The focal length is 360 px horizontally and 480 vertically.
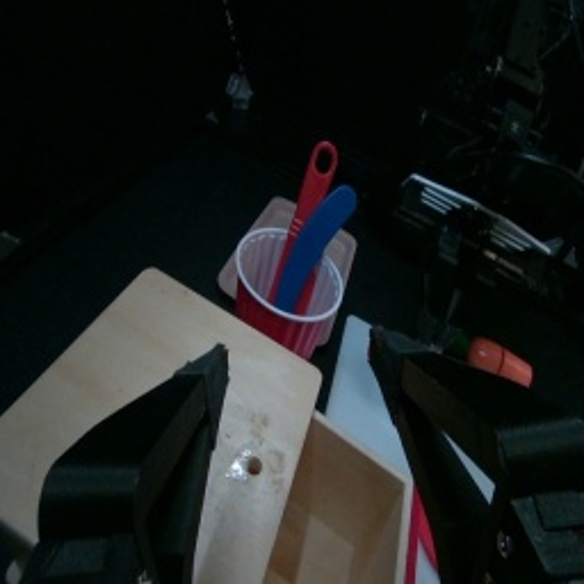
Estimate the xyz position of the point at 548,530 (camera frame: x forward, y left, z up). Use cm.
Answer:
(6.0, -4.3, -3.0)

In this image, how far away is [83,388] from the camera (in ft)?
0.659

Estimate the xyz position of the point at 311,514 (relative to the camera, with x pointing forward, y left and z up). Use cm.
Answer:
(29.2, -1.6, -13.6)

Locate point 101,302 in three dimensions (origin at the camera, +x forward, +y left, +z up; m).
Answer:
(0.381, 0.205, -0.007)

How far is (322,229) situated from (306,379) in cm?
12.2

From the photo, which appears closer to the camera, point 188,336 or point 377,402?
point 188,336

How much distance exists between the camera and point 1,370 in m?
0.311

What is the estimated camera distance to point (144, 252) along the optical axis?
445 mm

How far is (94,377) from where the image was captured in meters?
0.207

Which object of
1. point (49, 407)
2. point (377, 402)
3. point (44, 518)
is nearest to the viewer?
point (44, 518)

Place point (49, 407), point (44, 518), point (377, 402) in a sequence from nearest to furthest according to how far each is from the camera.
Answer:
point (44, 518) < point (49, 407) < point (377, 402)

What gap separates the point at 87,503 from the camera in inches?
2.41

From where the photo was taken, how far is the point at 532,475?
0.205ft

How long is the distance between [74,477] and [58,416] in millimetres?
154

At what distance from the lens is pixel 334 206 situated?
32.5 cm

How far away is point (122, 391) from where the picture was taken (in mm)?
206

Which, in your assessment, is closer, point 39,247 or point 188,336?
point 188,336

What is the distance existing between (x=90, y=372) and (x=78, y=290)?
211 millimetres

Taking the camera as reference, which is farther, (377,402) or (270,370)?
(377,402)

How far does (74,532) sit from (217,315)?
198 mm

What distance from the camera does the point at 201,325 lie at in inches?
9.87

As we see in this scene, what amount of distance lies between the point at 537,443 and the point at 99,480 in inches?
3.05

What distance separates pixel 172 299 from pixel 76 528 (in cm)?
20.4
